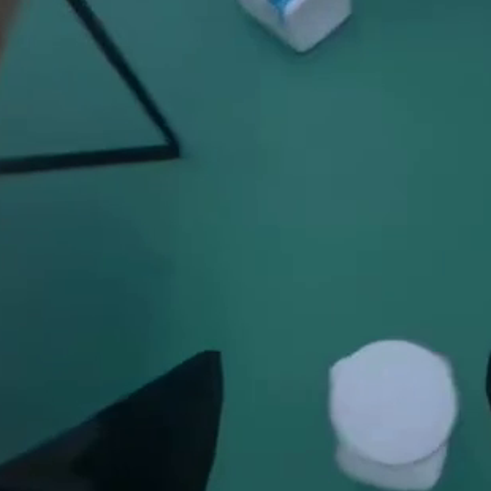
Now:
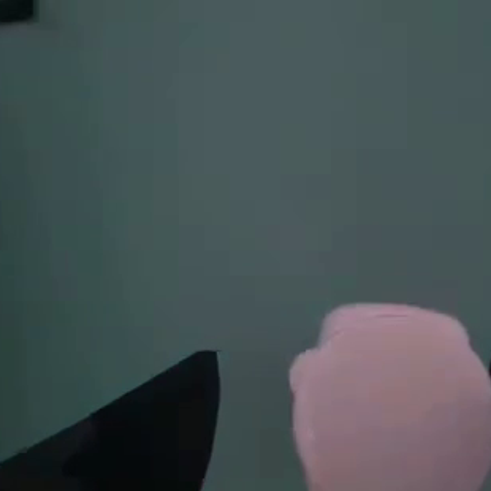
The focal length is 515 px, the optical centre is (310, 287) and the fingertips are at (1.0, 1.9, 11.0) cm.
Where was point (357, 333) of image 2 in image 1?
[370, 355]
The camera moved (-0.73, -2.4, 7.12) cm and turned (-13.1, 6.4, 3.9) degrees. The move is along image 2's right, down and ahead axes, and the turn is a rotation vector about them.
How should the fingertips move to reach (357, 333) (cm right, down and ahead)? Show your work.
Same point in image 1: (370, 355)
Lens distortion: small
Corrected for the turn = (370, 355) rotated by (13.1, -6.4, -3.9) degrees = (312, 234)
Parallax in y = 234 - 333 = -99 px
Pixels from centre = 234 - 287 = -53 px
Depth = (focal length × move down - pixels from centre × move ahead) / parallax = (515 × (-2.4) - (-53) × 7.12) / (-99) = (-1236 - (-377.36)) / (-99) = -858.64 / (-99) = 8.7 cm
Right of the camera = (x - centre x) × depth / focal length = (357 - 310) × 8.7 / 515 = 0.8 cm
Down from the camera = (y - centre y) × depth / focal length = (333 - 287) × 8.7 / 515 = 0.8 cm
Offset = (right, down, depth) - fingertips = (0.8, 0.8, 8.7) - (1.0, 1.9, 11.0) = (-0.2, -1.1, -2.3) cm
Would closing now pinch that exact spot? no
